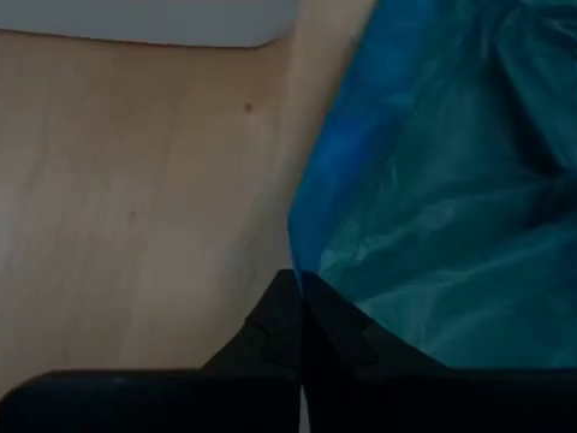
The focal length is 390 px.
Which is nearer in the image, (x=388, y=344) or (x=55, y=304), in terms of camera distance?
(x=388, y=344)

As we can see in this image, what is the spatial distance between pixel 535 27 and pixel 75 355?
271 millimetres

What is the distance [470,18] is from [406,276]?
14.4 centimetres

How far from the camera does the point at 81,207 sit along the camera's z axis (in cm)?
13.4

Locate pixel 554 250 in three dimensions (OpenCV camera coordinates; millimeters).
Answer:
(124, 16, 187)

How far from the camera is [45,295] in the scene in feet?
0.402

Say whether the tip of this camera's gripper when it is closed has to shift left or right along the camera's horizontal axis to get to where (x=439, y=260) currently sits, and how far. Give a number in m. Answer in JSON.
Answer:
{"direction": "right", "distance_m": 0.060}

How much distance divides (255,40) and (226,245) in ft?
0.323

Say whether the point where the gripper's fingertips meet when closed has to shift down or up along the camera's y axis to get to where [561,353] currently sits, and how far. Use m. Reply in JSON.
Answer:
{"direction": "down", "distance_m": 0.039}

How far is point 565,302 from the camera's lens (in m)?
0.181

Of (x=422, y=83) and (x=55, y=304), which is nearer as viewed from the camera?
(x=55, y=304)

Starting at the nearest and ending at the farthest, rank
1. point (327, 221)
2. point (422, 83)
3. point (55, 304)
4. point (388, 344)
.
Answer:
point (388, 344)
point (55, 304)
point (327, 221)
point (422, 83)

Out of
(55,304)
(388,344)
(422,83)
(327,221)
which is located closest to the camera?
(388,344)

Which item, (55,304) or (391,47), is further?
(391,47)

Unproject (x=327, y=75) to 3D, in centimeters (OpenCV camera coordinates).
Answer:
(1.8, -6.7, 18.7)

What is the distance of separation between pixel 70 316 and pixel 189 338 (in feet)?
0.130

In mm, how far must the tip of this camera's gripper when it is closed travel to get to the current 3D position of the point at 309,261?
40

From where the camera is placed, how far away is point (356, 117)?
0.572 ft

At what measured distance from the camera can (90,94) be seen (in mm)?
148

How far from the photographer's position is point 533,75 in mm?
212

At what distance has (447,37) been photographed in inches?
8.03

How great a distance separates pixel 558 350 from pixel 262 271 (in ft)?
0.440

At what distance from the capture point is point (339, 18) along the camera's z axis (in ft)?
0.658

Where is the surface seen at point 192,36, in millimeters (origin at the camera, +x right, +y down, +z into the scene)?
(-42, -79, 169)

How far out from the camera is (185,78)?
6.42 inches

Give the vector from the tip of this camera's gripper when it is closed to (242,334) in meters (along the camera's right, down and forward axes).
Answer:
(-0.012, 0.001, -0.042)

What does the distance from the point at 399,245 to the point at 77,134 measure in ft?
0.441
